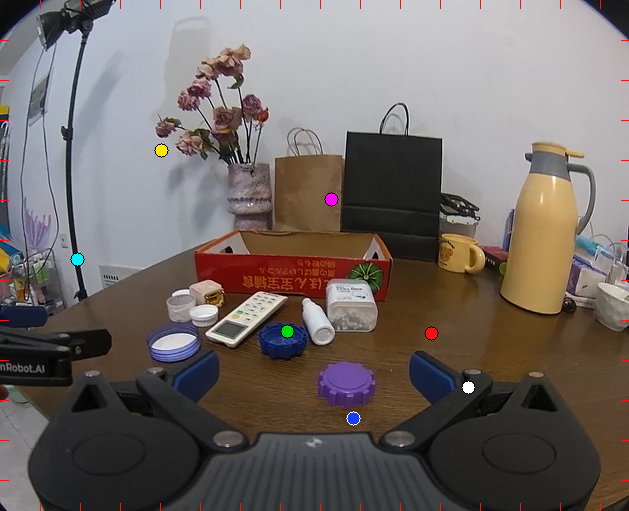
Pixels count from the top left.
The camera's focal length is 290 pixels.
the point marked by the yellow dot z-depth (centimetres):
92.8
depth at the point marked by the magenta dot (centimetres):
79.6
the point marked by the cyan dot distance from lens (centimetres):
76.5
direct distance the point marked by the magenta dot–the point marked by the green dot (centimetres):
54.3
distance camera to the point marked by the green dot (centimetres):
34.7
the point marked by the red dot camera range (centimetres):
37.8
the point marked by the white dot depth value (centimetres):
7.6
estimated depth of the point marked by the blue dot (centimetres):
23.5
